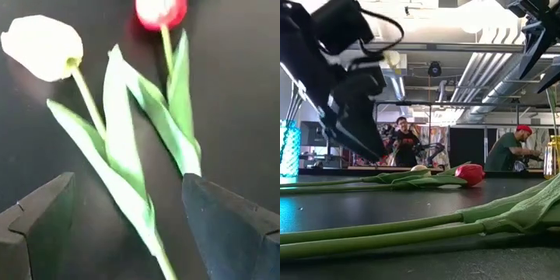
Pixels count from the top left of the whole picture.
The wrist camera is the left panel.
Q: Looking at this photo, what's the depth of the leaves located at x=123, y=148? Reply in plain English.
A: From the lens, the leaves located at x=123, y=148 are about 136 millimeters away.
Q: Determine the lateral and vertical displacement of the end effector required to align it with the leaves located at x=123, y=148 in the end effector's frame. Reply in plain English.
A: The lateral and vertical move bringing the gripper in line with the leaves located at x=123, y=148 is 3 millimeters left and 6 millimeters up.
